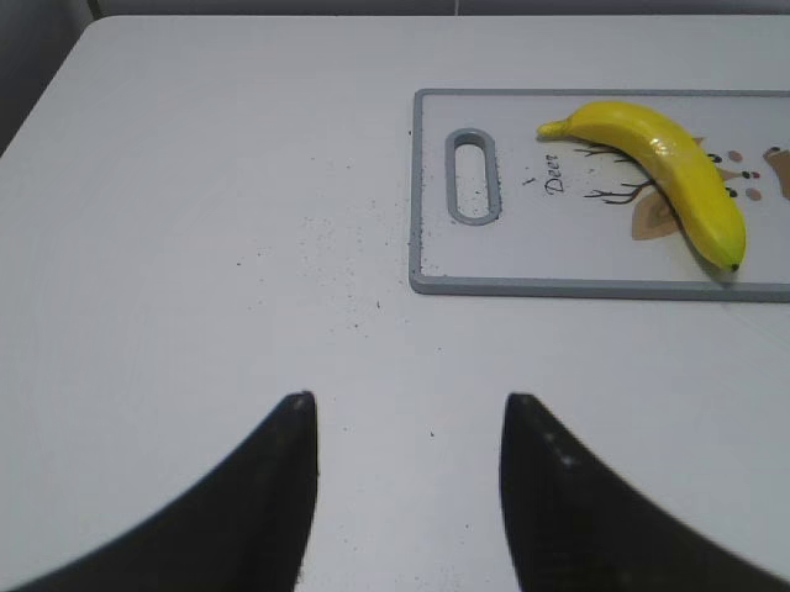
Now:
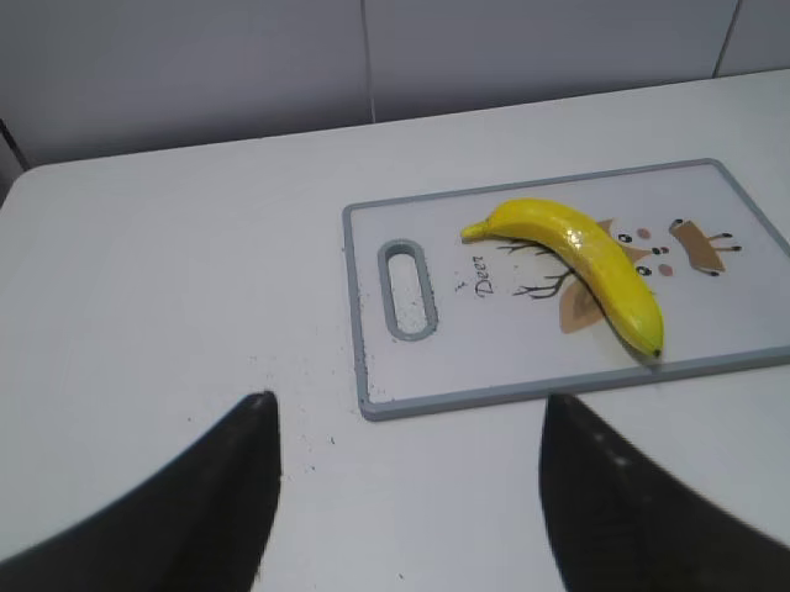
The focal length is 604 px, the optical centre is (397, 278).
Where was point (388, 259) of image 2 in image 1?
[456, 147]
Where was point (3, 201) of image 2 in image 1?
[73, 46]
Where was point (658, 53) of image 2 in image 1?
out of view
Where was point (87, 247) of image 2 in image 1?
[153, 94]
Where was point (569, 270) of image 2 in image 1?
[649, 181]
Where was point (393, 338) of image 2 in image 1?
[452, 220]
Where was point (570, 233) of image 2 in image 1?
[657, 141]
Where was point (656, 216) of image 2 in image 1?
[751, 141]
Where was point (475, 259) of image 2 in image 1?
[549, 158]
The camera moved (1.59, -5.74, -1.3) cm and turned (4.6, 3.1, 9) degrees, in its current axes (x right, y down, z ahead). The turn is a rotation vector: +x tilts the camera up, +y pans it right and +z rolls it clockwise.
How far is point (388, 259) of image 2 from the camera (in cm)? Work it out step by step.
Same point in image 1: (456, 147)
Lens distortion: small
Corrected for the turn = (456, 147) rotated by (-4.6, -3.1, -9) degrees = (406, 192)
Parallax in y = 192 - 259 = -67 px
Pixels from centre = 192 - 278 = -86 px
Depth = (focal length * move down - pixels from centre * move ahead) / parallax = (604 * (-5.74) - (-86) * (-1.3)) / (-67) = (-3466.96 - 111.8) / (-67) = -3578.76 / (-67) = 53.4 cm
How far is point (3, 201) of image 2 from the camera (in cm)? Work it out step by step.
Same point in image 1: (73, 46)
Lens distortion: small
Corrected for the turn = (73, 46) rotated by (-4.6, -3.1, -9) degrees = (9, 149)
Parallax in y = 149 - 201 = -52 px
Pixels from centre = 149 - 278 = -129 px
Depth = (focal length * move down - pixels from centre * move ahead) / parallax = (604 * (-5.74) - (-129) * (-1.3)) / (-52) = (-3466.96 - 167.7) / (-52) = -3634.66 / (-52) = 69.9 cm
